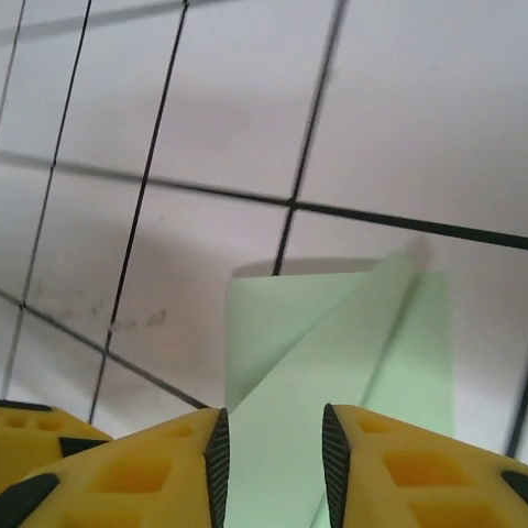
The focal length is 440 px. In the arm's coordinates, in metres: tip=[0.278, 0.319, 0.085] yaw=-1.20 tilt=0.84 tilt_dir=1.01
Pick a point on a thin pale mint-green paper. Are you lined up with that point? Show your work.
Thin pale mint-green paper: pixel (331, 363)
Where the gripper would land, going straight down: (393, 393)
Error right in the picture ≈ -0.023 m
Error up in the picture ≈ 0.011 m
Picture right, in the arm's axes = (cos(yaw), sin(yaw)) = (cos(-1.20), sin(-1.20)) = (0.362, -0.932)
Picture up, in the arm's axes = (-sin(yaw), cos(yaw)) = (0.932, 0.362)
Move = error right × picture right + error up × picture up = -0.023 × (0.362, -0.932) + 0.011 × (0.932, 0.362) = (0.002, 0.025) m
Goal = tip + move = (0.278, 0.319) + (0.002, 0.025) = (0.280, 0.344) m
Length of the move = √(0.002² + 0.025²) = 0.025 m
Lined up (within 0.02 m)? 0.025 ≥ 0.02, so no
